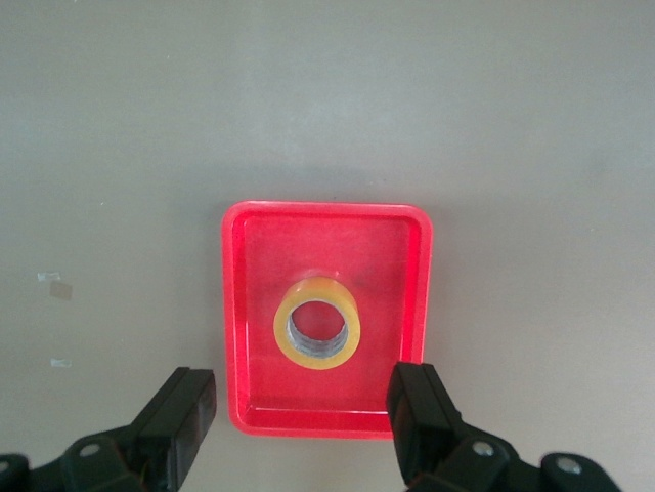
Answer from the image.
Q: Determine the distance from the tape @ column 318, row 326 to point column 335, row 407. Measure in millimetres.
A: 129 millimetres
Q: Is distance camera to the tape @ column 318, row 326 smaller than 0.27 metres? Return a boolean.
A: false
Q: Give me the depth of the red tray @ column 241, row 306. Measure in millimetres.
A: 537 millimetres
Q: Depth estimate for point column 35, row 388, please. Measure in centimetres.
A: 58.5 centimetres
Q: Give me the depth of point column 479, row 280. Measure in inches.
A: 21.1 inches
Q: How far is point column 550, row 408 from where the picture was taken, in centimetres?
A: 57.3 centimetres
